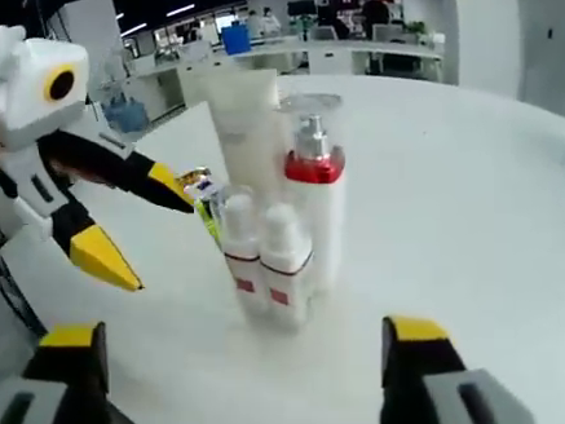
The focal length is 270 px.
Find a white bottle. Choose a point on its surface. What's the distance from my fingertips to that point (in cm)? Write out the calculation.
Where the fingertips would meet: pixel (266, 313), depth ≈ 12.8 cm
White bottle: pixel (285, 246), depth ≈ 15.5 cm
Ahead = object depth - fingertip depth = 15.5 - 12.8 = 2.7 cm
Right of the fingertips ≈ 1.3 cm
Down from the fingertips ≈ -3.0 cm
Straight-line distance = sqrt(ahead^2 + right^2 + down^2) = sqrt(2.7^2 + 1.3^2 + (-3.0)^2) = 4.2 cm
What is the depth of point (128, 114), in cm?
321.3
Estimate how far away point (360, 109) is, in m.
0.60
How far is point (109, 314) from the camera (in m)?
0.25
